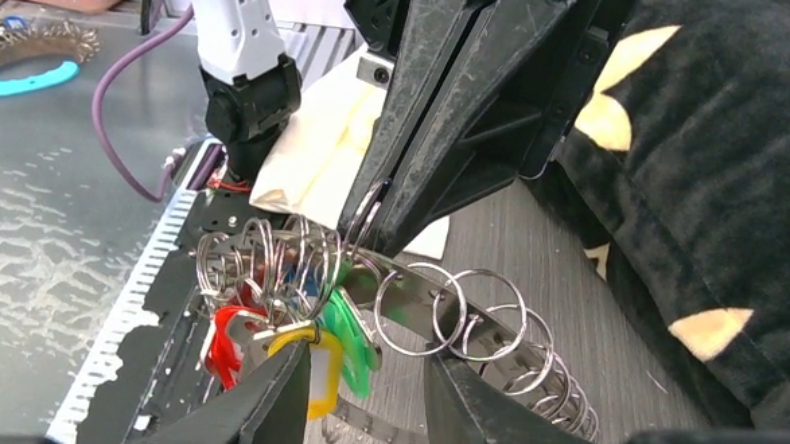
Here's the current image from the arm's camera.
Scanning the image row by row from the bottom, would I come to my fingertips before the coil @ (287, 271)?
yes
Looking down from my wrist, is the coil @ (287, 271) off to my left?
yes
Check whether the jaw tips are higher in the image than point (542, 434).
yes
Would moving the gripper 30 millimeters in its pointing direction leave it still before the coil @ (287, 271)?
no
